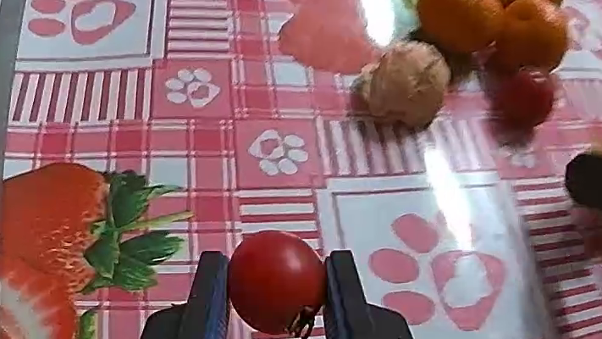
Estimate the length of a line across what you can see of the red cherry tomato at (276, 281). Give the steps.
Real span ≈ 2.3 cm
Edges: (270, 333), (282, 233)
Apparent span = √((282 − 270)² + (333 − 233)²) = 101 px
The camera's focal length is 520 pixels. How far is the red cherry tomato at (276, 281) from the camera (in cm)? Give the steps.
Depth = focal length × real span / apparent span = 520 × 2.3 / 101 = 11.8 cm
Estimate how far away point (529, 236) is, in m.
0.17
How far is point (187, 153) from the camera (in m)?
0.17
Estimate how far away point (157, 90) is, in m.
0.18
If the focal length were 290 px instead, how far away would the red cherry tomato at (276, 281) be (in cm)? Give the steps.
Depth = focal length × real span / apparent span = 290 × 2.3 / 101 = 6.6 cm
